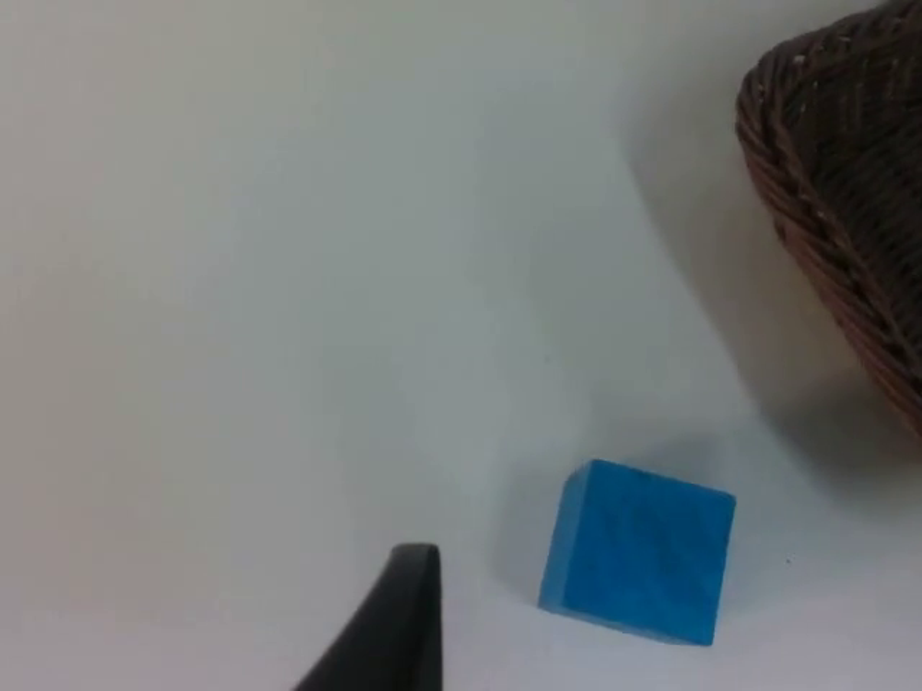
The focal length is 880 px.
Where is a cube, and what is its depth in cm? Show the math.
Pixel: (637, 550)
Edges: (621, 629), (659, 476)
Span in the image = √((659 - 621)² + (629 - 476)²) = 158 px
Actual span ≈ 5.0 cm
Distance from the camera = focal length × actual span / span in the image = 880 × 5.0 / 158 = 27.8 cm
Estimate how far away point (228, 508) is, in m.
0.32
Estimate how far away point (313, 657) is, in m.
0.31
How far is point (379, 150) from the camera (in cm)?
36.7
